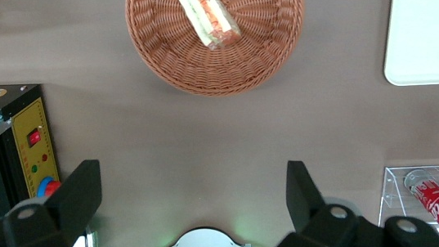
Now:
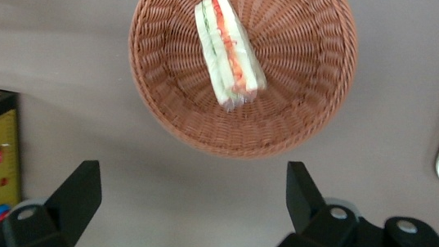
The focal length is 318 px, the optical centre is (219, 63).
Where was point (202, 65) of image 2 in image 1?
[187, 28]
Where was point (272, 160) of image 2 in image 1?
[258, 94]
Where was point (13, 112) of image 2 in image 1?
[40, 100]
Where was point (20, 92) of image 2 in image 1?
[42, 83]
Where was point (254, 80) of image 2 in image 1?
[228, 25]
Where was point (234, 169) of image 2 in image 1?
[229, 110]
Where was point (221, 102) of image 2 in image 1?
[206, 45]
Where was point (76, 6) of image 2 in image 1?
[76, 1]
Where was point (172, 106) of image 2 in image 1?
[171, 65]
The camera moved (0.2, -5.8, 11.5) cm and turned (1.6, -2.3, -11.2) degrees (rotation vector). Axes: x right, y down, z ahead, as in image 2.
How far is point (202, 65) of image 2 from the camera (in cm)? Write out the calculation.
In image 1: (187, 28)
Lens distortion: small
With the camera's turn undone = (187, 28) rotated by (-1.6, 2.3, 11.2) degrees = (206, 33)
Shift in y = 33 - 65 = -32 px
Pixels from centre = 33 - 63 = -30 px
Depth = (focal length * move down - pixels from centre * move ahead) / shift = (318 * (-5.8) - (-30) * 11.5) / (-32) = (-1844.4 - (-345)) / (-32) = -1499.4 / (-32) = 46.9 cm
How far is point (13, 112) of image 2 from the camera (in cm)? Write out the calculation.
In image 1: (40, 100)
Lens distortion: small
With the camera's turn undone = (40, 100) rotated by (-1.6, 2.3, 11.2) degrees = (52, 74)
Shift in x = 52 - 13 = 39 px
Pixels from centre = 52 - 219 = -167 px
Depth = (focal length * move right - pixels from centre * move ahead) / shift = (318 * 0.2 - (-167) * 11.5) / 39 = (63.6 - (-1920.5)) / 39 = 1984.1 / 39 = 50.9 cm
